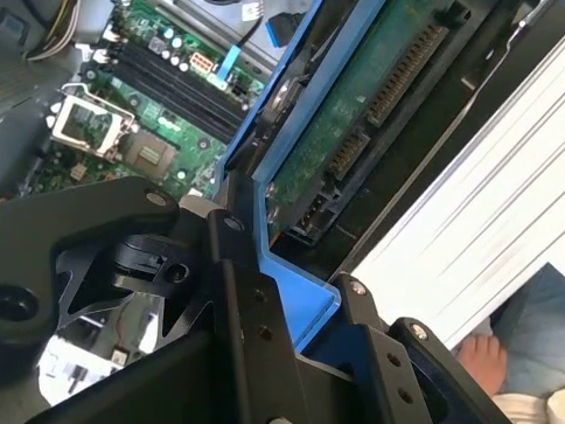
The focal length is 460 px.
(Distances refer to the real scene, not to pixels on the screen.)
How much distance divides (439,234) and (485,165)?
0.088m

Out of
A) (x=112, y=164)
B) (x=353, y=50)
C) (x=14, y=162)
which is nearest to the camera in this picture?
(x=353, y=50)

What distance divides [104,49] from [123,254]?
35.5 cm

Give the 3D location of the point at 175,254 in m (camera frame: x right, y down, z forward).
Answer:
(-0.024, 0.009, 0.102)

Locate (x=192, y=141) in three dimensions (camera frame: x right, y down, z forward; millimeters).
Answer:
(-88, -68, 447)

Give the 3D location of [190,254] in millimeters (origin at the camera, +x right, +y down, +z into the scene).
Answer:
(-21, 9, 103)

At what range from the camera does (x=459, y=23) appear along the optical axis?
0.123 m

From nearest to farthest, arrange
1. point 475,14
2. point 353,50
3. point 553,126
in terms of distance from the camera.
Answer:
1. point 475,14
2. point 353,50
3. point 553,126

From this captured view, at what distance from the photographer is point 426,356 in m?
0.110

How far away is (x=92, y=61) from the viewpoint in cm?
39.8

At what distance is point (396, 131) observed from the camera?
137 mm

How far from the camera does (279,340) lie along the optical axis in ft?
0.266

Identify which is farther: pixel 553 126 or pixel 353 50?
pixel 553 126

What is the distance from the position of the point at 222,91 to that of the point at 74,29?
140 mm

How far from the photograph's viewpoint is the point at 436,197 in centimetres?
50.7

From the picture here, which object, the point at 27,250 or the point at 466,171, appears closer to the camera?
the point at 27,250

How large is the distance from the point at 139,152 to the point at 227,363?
40.3 cm

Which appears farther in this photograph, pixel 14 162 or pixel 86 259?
pixel 14 162

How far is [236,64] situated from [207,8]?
0.175 ft

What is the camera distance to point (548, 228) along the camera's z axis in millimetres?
533

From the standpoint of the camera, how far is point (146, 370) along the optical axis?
0.229ft

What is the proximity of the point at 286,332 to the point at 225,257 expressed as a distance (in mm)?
22

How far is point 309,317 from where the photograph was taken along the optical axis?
0.401 feet
